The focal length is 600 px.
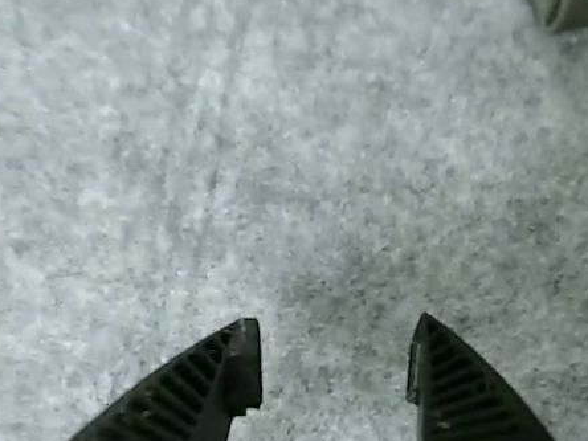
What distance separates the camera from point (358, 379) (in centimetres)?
13.6

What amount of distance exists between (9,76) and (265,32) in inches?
2.36

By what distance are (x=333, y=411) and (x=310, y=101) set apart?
0.229 feet

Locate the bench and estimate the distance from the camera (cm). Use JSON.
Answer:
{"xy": [76, 127], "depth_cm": 13.8}

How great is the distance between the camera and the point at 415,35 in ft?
0.414

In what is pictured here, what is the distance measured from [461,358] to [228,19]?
0.274 feet

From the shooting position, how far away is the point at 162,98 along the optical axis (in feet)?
0.439

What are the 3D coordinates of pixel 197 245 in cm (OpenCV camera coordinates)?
(-2.2, 0.6, 13.7)

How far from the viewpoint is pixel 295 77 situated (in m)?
0.130

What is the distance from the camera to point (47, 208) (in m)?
0.141

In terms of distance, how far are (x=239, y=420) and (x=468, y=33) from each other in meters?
0.099

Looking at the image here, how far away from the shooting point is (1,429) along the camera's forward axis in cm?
15.1

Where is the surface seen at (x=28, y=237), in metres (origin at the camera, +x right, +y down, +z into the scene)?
(-0.063, 0.004, 0.142)

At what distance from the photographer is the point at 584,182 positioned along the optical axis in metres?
0.126

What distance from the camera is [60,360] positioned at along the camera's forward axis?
14.6cm
